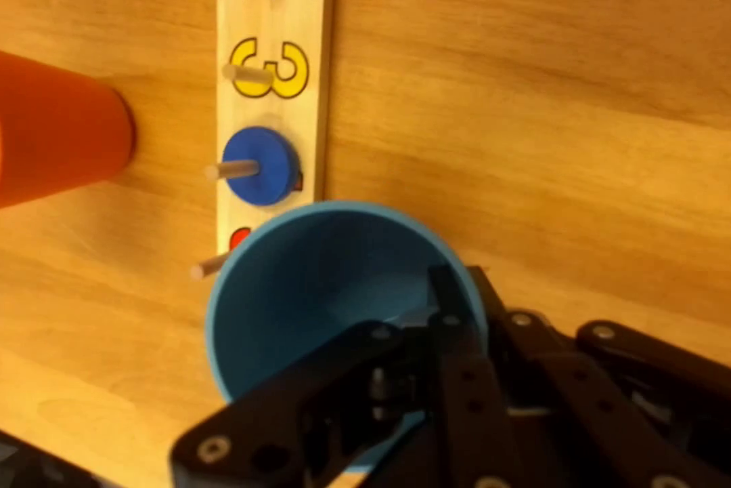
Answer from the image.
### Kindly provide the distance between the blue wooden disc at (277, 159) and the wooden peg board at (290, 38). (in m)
The distance is about 0.055 metres.

